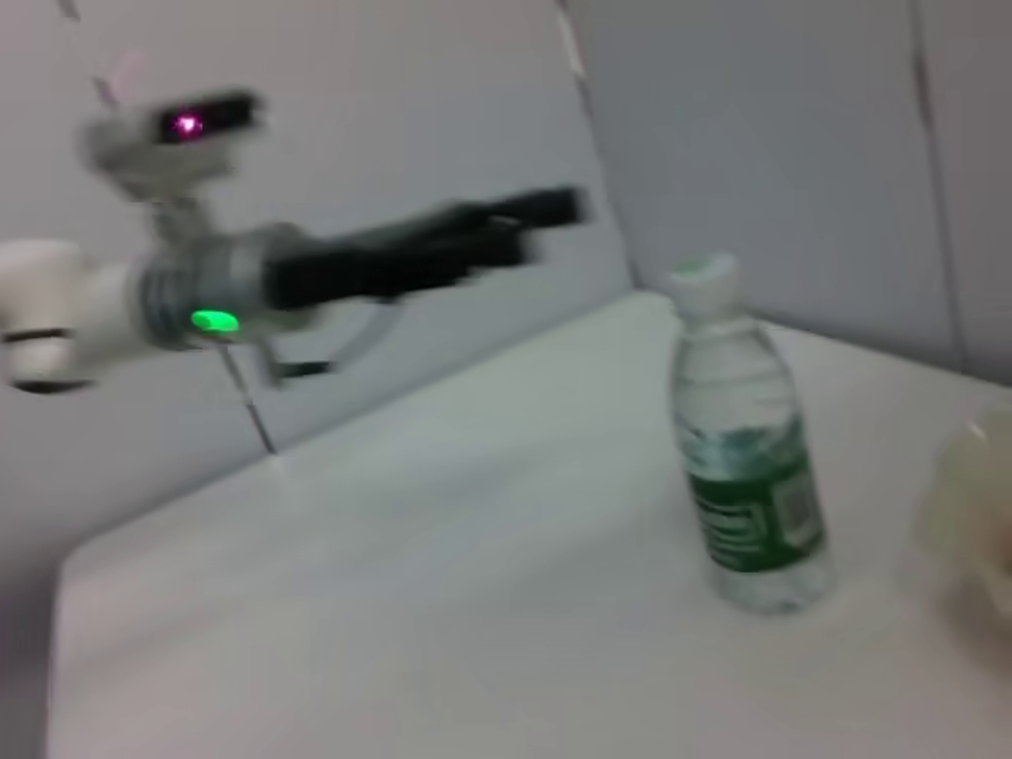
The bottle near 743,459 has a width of 2.2 in.
